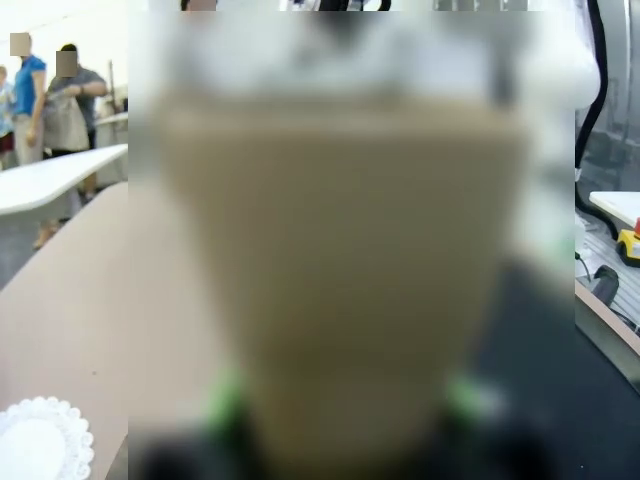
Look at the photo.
Query: Which of the surface at <562, 305> and the surface at <560, 426> is the camera farther from?
Result: The surface at <562, 305>
Query: Let me know the depth of the coaster at pixel <40, 440>. In cm, please. No need to be exact.
Result: About 15 centimetres
Query: Farther one, the surface at <131, 400> or the surface at <142, 247>?
Result: The surface at <142, 247>
